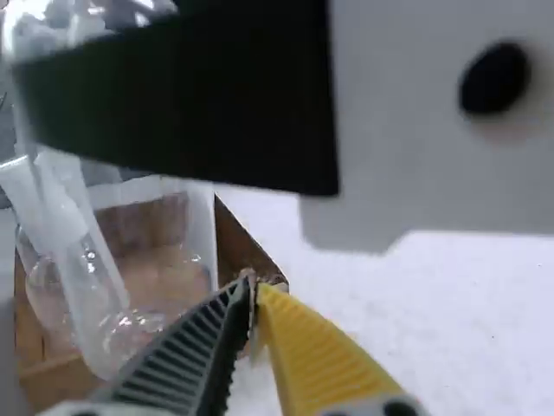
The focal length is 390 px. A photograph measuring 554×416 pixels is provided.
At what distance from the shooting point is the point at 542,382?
10.22 inches

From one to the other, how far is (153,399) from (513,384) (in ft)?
0.870

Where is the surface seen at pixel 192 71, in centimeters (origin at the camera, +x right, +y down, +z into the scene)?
(-1.4, -2.3, 6.5)

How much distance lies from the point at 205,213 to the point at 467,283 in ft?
0.782

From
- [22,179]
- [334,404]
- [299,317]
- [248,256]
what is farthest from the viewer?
[248,256]

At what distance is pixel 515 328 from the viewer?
0.301 m

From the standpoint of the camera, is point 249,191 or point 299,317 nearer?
point 299,317

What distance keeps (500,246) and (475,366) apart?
0.168 metres

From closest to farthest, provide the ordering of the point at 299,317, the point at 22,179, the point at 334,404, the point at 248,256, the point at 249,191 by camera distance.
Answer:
the point at 334,404, the point at 299,317, the point at 22,179, the point at 248,256, the point at 249,191

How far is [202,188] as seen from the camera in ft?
1.114

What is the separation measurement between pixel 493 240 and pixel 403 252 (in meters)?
0.102

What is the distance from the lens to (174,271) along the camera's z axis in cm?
34.0

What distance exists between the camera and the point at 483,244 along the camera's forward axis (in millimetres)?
397

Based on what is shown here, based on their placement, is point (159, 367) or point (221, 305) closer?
point (159, 367)

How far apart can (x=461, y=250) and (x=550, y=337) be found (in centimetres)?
11.4

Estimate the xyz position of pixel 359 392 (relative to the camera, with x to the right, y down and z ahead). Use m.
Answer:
(0.018, 0.040, 0.085)

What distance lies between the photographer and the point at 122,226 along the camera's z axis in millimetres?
336

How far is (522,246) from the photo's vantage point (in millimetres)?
396

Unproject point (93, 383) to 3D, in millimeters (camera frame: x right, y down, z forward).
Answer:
(-106, 100, 225)

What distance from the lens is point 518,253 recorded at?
38.6cm

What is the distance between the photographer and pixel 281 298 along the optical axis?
12.3 cm
